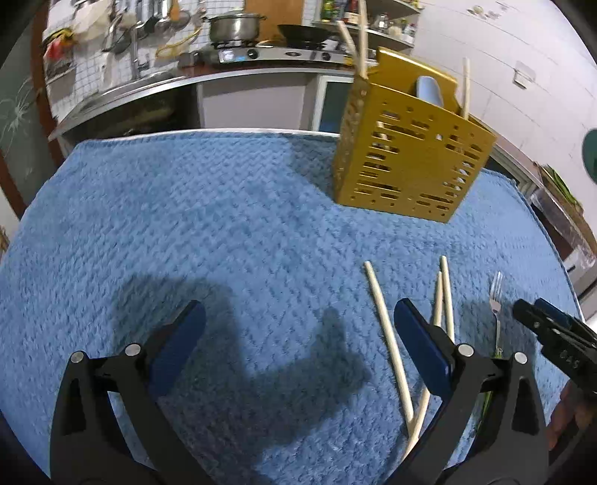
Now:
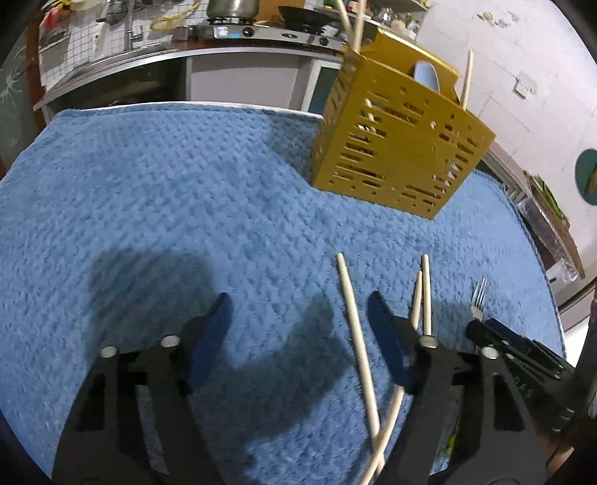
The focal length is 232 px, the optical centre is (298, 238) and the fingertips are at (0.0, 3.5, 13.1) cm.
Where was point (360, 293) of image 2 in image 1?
[388, 295]
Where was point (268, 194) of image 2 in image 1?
[298, 214]
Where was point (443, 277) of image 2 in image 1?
[461, 275]
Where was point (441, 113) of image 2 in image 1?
[445, 125]
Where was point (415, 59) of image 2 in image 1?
[417, 74]
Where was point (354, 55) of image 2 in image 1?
[363, 82]
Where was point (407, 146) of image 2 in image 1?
[418, 159]
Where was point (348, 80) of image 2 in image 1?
[360, 104]
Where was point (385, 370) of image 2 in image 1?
[413, 363]
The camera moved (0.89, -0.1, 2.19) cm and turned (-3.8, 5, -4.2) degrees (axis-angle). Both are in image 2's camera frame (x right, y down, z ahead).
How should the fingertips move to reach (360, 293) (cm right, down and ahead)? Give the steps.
In image 1: (388, 295)
Lens distortion: too large to triangulate
Depth by eye ≈ 16.2 cm
Right of the camera ≈ 4.5 cm
Down from the camera ≈ 4.1 cm
From the fingertips = (right, down, depth) - fingertips = (4.5, 4.1, 16.2) - (0.0, 3.5, 13.1) = (4.5, 0.6, 3.1) cm
Between the fingers? no
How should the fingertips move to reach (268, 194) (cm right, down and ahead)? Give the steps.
In image 1: (298, 214)
Lens distortion: small
Without the rotation = (298, 214) rotated by (3.8, -5, 4.2) degrees = (280, 198)
Disparity in x = 280 - 268 = 12 px
Pixels from centre = 280 - 298 = -18 px
Depth = (focal length * move right - pixels from centre * move ahead) / disparity = (232 * 0.89 - (-18) * 2.19) / 12 = (206.48 - (-39.42)) / 12 = 245.9 / 12 = 20.5 cm
Right of the camera = (x - centre x) * depth / focal length = (268 - 298) * 20.5 / 232 = -2.7 cm
Down from the camera = (y - centre y) * depth / focal length = (194 - 238) * 20.5 / 232 = -3.9 cm
From the fingertips = (right, down, depth) - fingertips = (-2.7, -3.9, 20.5) - (0.0, 3.5, 13.1) = (-2.7, -7.4, 7.4) cm
Between the fingers? no
